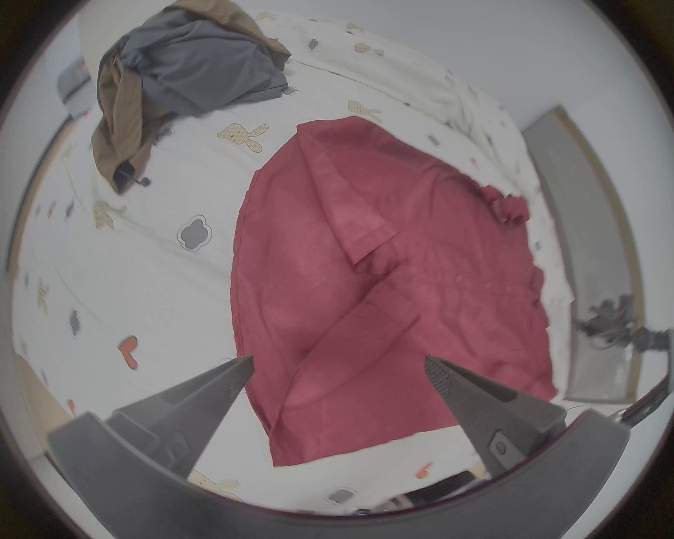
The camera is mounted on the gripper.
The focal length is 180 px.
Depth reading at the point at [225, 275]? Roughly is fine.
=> 18 cm
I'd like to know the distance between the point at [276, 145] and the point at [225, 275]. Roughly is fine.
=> 20 cm
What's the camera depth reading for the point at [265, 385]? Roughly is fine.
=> 16 cm
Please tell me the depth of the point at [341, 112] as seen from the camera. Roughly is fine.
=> 28 cm
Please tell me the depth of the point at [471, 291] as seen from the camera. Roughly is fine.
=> 25 cm
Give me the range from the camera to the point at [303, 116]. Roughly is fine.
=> 26 cm
